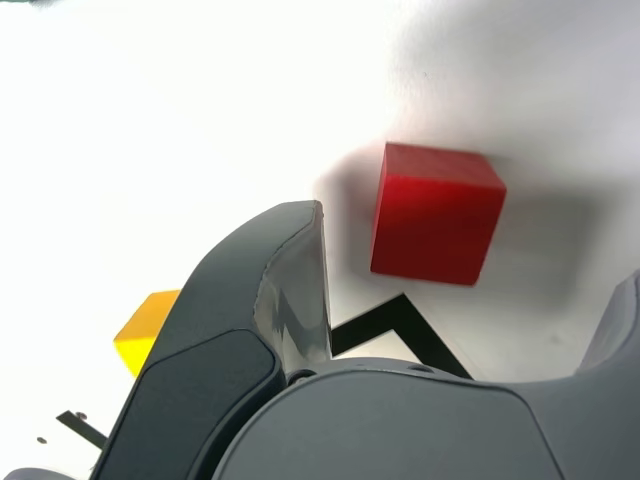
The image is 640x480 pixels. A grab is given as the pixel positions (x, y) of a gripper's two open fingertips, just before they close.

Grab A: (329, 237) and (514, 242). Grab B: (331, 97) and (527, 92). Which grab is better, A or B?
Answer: A

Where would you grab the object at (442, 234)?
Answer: [[345, 201], [505, 214]]

